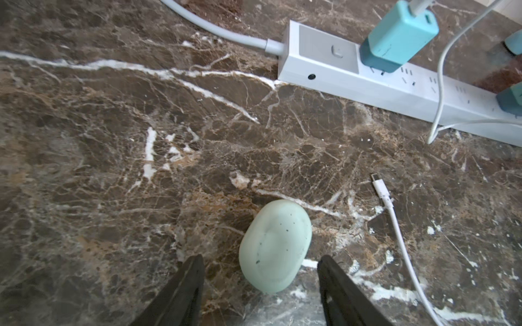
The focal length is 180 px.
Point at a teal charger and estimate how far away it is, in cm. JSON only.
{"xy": [403, 32], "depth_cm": 15.3}
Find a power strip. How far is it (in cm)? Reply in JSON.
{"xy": [321, 65], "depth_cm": 17.1}
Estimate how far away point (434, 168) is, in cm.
21.5
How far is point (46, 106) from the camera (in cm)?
13.1
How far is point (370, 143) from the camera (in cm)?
20.0
